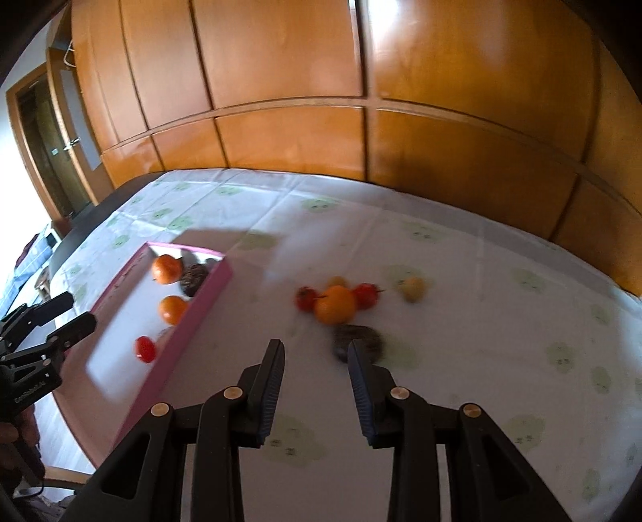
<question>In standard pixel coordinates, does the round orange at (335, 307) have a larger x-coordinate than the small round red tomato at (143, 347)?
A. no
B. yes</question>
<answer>B</answer>
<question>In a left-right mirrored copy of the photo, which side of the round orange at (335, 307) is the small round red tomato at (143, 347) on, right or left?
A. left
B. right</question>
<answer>B</answer>
